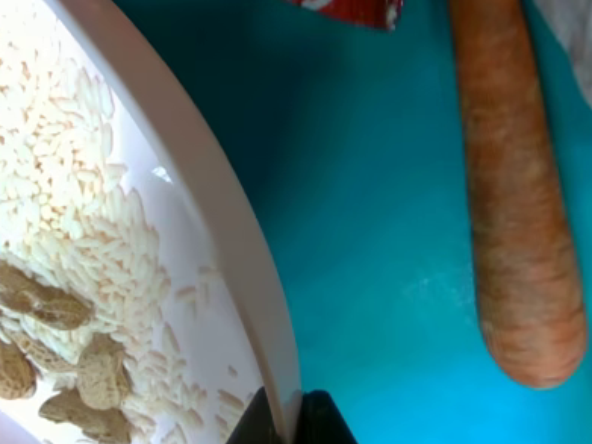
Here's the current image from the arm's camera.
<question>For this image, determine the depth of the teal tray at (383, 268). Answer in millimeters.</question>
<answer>about 163 millimeters</answer>
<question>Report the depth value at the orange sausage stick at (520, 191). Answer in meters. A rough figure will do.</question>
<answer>about 0.12 meters</answer>
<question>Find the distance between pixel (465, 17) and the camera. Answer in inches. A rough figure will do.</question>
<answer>about 4 inches</answer>
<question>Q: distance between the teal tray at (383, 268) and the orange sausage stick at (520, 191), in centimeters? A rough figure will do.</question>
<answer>about 6 centimeters</answer>
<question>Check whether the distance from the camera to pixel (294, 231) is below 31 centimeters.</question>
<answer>yes</answer>
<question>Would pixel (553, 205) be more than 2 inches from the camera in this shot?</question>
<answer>yes</answer>
